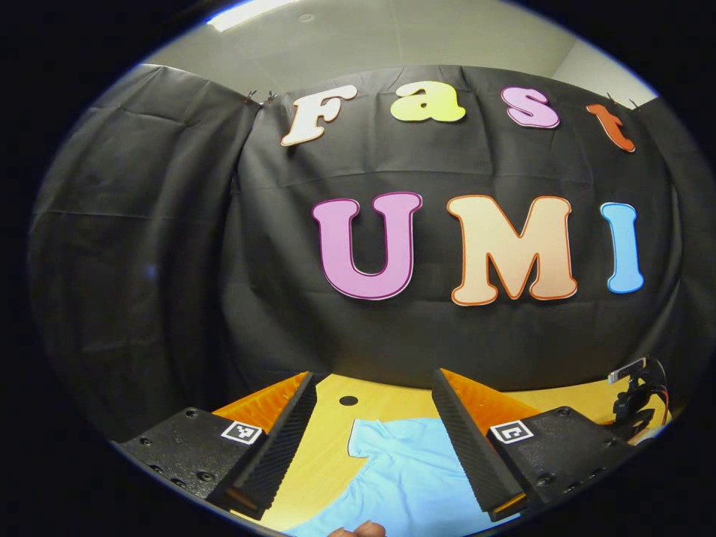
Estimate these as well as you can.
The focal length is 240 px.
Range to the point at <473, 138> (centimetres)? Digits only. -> 49.1
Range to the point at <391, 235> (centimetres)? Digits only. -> 58.1
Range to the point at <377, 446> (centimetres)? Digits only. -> 37.0
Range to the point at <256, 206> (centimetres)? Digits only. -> 76.4
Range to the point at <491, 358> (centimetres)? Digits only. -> 51.2
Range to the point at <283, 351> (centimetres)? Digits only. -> 74.9
